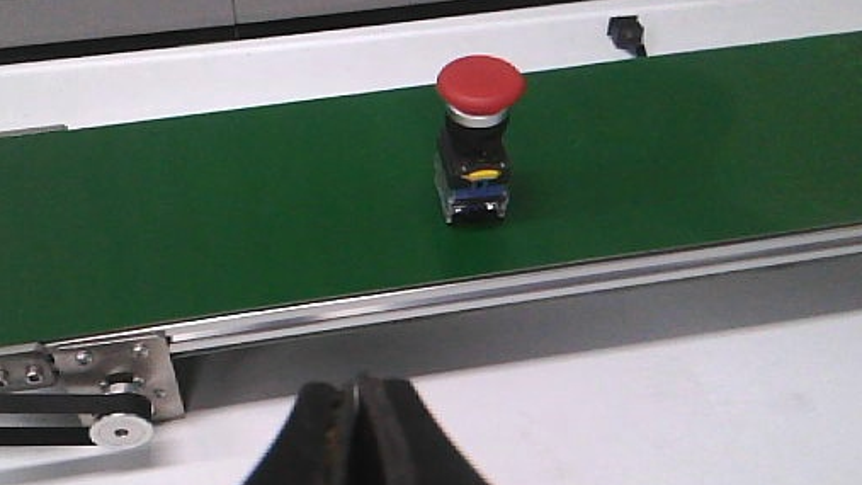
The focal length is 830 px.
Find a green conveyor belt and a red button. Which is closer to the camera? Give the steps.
Green conveyor belt: at (53, 235), depth ≈ 41.3 cm
Red button: at (480, 85), depth ≈ 35.8 cm
Depths: 35.8 < 41.3
Closer: red button
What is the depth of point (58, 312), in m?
0.38
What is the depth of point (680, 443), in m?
0.40
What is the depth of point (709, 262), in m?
0.40
